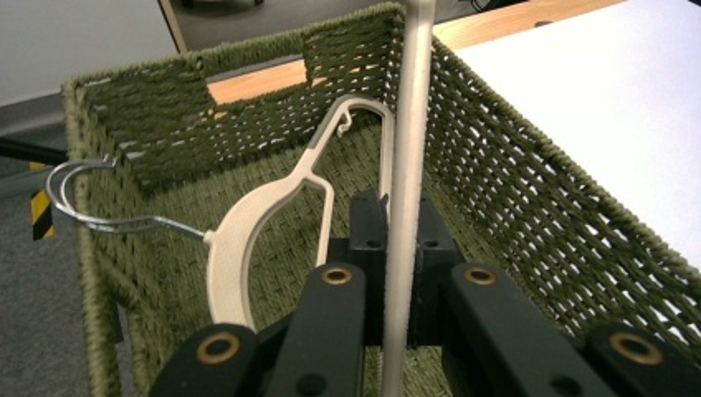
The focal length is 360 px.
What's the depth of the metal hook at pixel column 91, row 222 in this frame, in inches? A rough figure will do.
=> 7in
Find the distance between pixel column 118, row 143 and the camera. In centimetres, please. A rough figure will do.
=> 27cm
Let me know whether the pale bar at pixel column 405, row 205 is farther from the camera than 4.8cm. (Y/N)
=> Y
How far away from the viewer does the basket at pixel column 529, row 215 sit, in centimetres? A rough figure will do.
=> 25cm
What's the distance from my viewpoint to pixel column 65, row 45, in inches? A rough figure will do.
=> 42in
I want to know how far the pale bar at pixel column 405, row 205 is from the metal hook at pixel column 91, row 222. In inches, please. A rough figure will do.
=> 7in
